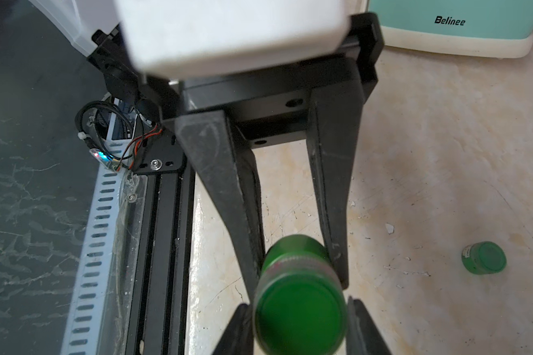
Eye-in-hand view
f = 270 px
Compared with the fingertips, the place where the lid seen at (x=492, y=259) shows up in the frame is higher.
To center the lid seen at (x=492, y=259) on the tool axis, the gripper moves 0.225 metres to the right and 0.145 metres down.
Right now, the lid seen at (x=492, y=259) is 0.319 metres from the gripper tips.
